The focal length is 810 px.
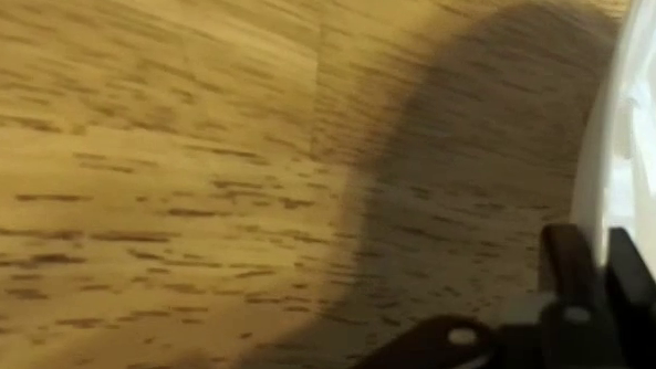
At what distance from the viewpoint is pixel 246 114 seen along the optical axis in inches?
6.50

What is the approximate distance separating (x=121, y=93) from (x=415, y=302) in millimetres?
82

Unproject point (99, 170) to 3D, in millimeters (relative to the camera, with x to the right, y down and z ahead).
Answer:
(-39, -2, 147)

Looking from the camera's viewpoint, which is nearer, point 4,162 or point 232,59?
point 4,162

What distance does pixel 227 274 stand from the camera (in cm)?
16.1

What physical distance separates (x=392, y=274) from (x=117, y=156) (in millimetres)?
68

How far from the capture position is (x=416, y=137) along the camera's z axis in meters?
0.193

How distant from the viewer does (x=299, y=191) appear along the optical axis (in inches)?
6.76

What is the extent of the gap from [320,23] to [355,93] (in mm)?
17

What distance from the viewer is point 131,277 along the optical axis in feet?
0.491

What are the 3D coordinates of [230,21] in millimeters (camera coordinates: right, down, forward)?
(-19, -32, 164)

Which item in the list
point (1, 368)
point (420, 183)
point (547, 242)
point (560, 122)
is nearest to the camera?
point (1, 368)

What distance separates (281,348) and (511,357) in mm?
58

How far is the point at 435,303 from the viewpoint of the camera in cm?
19.4

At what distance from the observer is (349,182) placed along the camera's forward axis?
180 mm

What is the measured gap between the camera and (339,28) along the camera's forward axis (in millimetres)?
180

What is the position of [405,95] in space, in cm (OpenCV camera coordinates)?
(1.9, -2.1, 19.1)

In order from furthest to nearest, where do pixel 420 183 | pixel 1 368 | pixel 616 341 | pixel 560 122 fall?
pixel 560 122, pixel 420 183, pixel 1 368, pixel 616 341

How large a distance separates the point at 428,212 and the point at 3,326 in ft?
0.313

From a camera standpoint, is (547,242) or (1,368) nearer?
(1,368)

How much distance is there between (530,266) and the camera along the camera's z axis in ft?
0.707

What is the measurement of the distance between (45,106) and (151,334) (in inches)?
1.71

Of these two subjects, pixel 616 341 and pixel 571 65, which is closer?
pixel 616 341
